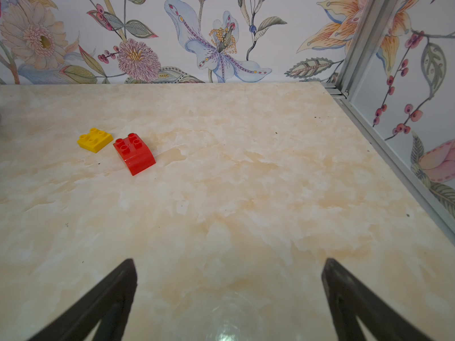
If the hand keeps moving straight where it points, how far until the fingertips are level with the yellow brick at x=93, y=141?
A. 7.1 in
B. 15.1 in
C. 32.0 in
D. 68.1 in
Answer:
A. 7.1 in
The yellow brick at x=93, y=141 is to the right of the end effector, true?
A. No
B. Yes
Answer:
A. No
